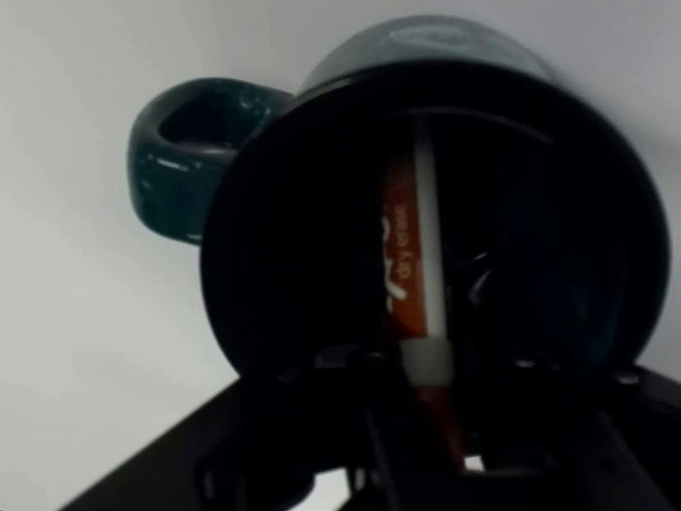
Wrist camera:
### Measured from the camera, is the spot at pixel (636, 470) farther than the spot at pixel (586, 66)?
nope

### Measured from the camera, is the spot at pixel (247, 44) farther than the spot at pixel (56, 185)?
nope

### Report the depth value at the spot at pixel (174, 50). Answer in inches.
roughly 7.9 in

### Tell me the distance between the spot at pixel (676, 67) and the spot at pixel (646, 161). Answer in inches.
roughly 1.2 in

